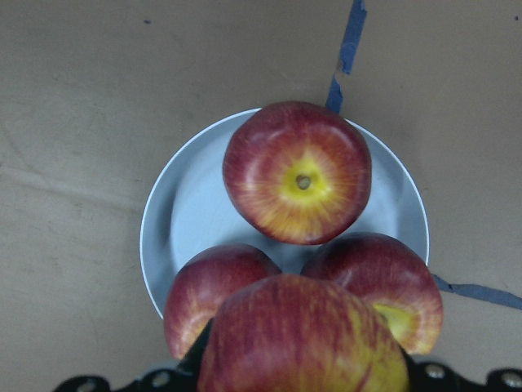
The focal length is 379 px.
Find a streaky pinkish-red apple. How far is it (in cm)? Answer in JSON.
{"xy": [303, 336], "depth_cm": 9.8}
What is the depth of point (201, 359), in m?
0.12
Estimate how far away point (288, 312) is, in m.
0.10
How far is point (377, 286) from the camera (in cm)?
18.6
